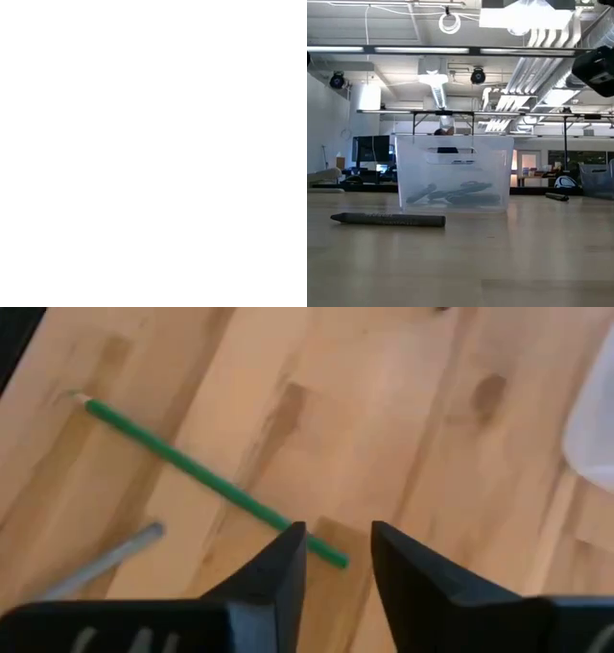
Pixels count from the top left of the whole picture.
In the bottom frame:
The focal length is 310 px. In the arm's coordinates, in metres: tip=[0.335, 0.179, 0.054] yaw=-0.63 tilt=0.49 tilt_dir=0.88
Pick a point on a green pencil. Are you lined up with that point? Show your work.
Green pencil: at (193, 474)
Where the gripper would land: (328, 530)
Gap right in the image ≈ -0.071 m
Gap up in the image ≈ 0.030 m
Image right, in the arm's axes = (cos(yaw), sin(yaw)) = (cos(-0.63), sin(-0.63)) = (0.808, -0.589)
Image up, in the arm's axes = (-sin(yaw), cos(yaw)) = (0.589, 0.808)
Move = gap right × image right + gap up × image up = -0.071 × (0.808, -0.589) + 0.030 × (0.589, 0.808) = (-0.040, 0.066) m
Target = tip + move = (0.335, 0.179) + (-0.040, 0.066) = (0.295, 0.245) m
Length of the move = √((-0.040)² + 0.066²) = 0.077 m
Lined up (within 0.02 m)? 0.077 ≥ 0.02, so no
